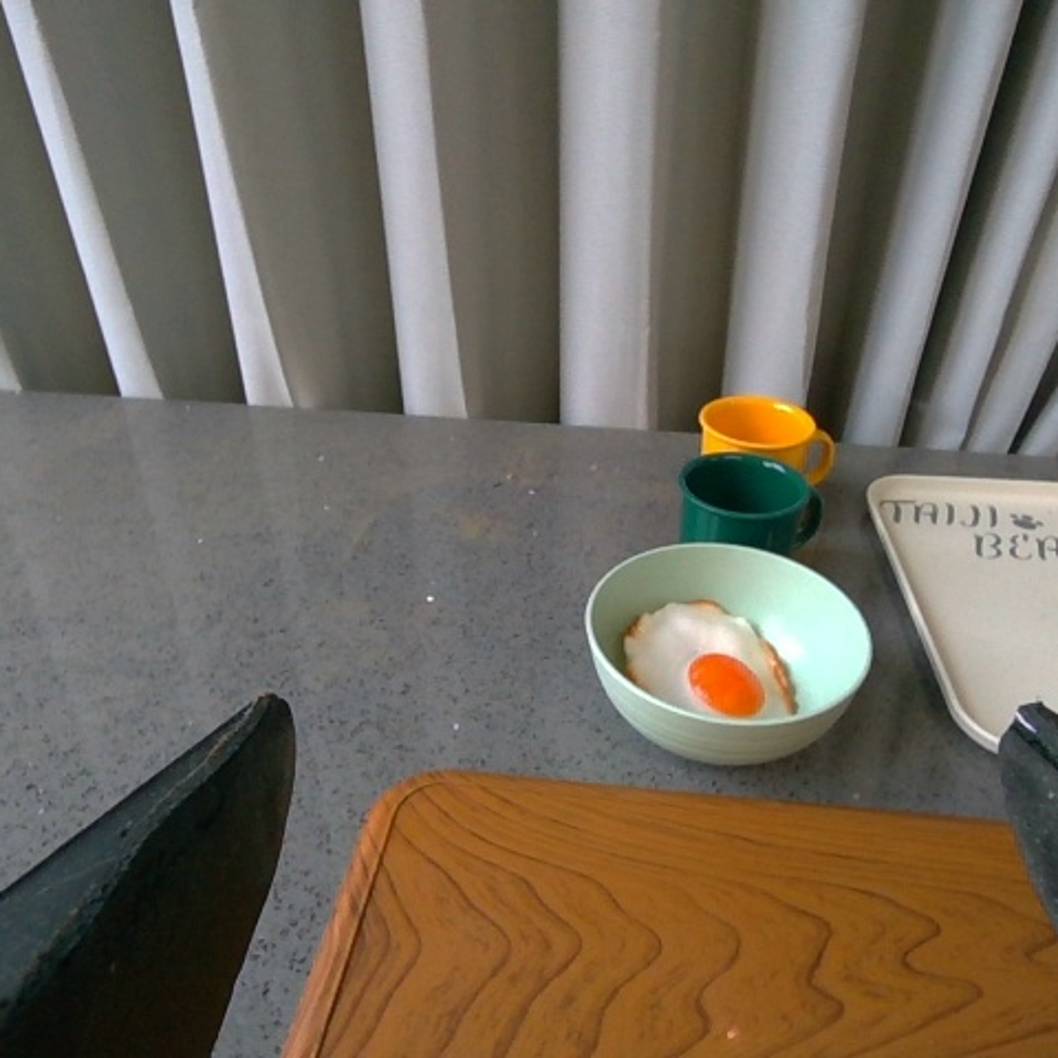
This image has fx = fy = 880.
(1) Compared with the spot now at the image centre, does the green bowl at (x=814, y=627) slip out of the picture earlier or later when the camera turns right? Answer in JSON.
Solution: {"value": "later"}
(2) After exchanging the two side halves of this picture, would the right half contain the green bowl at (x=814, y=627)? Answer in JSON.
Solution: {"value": "no"}
